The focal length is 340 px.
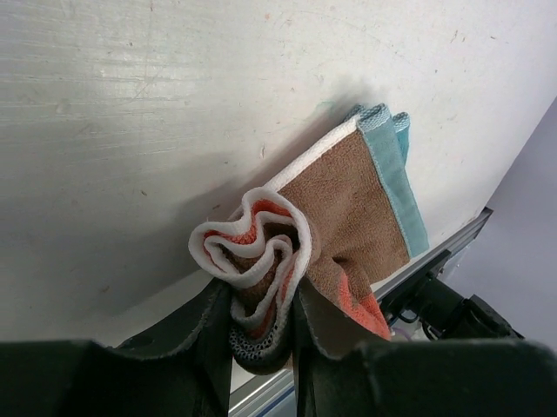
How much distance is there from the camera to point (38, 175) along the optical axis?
8.4 centimetres

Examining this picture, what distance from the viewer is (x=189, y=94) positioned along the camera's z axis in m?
0.101

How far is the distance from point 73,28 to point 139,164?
0.127 ft

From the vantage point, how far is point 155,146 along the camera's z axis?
0.102 metres

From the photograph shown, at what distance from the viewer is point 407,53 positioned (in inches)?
6.61

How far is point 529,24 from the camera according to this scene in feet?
0.860

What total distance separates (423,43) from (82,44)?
16.0 cm

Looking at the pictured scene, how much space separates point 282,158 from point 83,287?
0.292ft

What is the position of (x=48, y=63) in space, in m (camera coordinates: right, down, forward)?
(-0.052, -0.032, 0.074)

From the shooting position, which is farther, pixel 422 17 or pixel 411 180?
pixel 411 180

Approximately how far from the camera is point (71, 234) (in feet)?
0.326

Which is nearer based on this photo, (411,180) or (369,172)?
(369,172)

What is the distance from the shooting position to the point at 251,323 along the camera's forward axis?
119 millimetres

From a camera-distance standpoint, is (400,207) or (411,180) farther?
(411,180)

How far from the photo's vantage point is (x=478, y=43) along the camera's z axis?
0.715ft

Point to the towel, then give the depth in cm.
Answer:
(348,200), 16.9 cm

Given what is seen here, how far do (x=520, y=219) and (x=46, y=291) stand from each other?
2.503 ft

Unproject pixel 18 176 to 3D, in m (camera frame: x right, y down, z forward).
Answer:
(-0.065, -0.008, 0.082)
